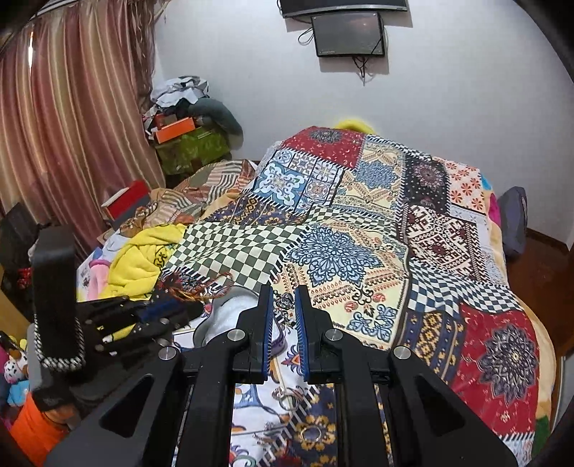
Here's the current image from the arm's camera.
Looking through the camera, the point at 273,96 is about 1.31 m away.
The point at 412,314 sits 0.22 m from the camera.
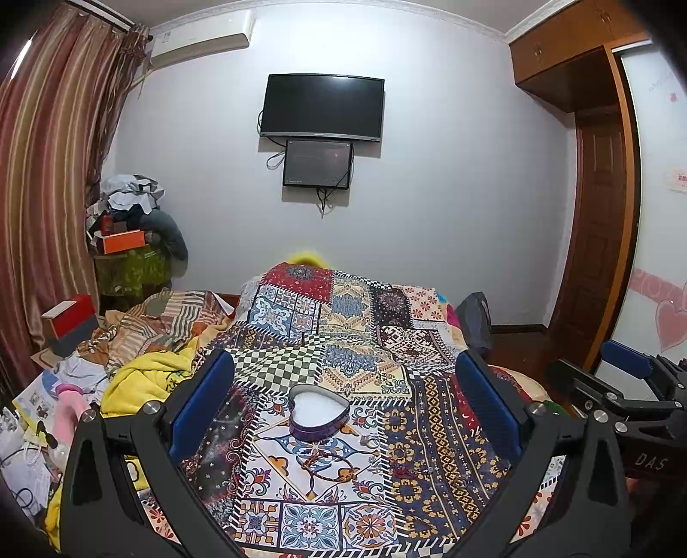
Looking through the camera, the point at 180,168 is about 1.46 m away.
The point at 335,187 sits 1.50 m from the camera.
